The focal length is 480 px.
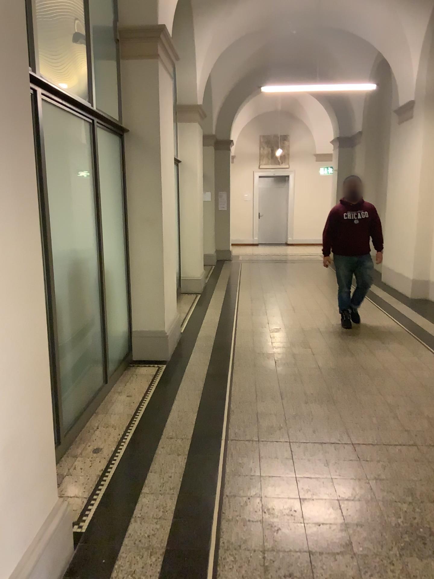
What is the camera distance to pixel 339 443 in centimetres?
309

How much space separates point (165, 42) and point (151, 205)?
1.45 metres

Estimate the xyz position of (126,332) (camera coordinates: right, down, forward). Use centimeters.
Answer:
(-89, 49, 475)

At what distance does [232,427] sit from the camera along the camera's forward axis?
10.9ft

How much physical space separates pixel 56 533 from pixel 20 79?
1.78 m

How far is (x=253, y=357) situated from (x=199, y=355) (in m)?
0.55

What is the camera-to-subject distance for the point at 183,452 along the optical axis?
3.01m

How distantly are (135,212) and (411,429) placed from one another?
9.65 ft

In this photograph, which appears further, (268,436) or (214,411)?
(214,411)

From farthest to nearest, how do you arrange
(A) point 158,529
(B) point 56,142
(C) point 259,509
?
(B) point 56,142 > (C) point 259,509 > (A) point 158,529

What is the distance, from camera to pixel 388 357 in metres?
4.77

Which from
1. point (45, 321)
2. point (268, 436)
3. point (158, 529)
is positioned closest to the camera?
point (45, 321)

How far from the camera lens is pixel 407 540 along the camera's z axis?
7.27 feet

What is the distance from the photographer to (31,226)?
1718 millimetres

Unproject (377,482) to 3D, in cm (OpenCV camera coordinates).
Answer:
(90, 110, 267)

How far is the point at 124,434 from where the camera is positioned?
10.6ft

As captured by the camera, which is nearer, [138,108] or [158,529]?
[158,529]

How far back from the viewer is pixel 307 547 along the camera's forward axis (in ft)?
7.15

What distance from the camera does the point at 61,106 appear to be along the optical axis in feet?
9.47

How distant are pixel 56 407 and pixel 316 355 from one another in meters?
3.24

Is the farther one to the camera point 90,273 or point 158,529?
point 90,273

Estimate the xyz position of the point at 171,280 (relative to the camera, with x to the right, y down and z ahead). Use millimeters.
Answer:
(-438, -26, 4750)

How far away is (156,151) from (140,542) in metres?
3.29
